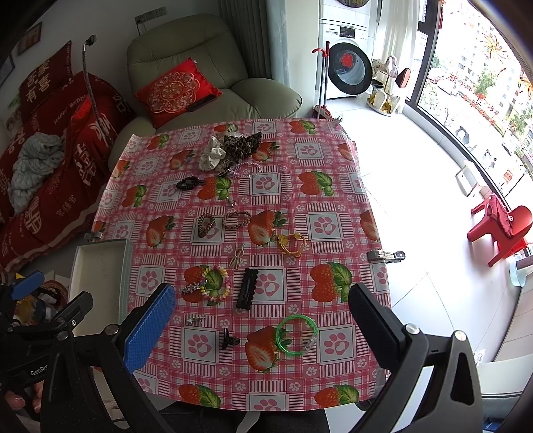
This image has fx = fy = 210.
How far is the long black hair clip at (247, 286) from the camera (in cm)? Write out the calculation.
True size ≈ 8.1 cm
Endpoints: (242, 310), (252, 268)
Apparent size = √((252 - 242)² + (310 - 268)²) = 43 px
Depth = focal length × true size / apparent size = 210 × 8.1 / 43 = 39.6 cm
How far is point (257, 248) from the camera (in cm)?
41.3
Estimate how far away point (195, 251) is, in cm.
41.9
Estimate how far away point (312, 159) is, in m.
0.525
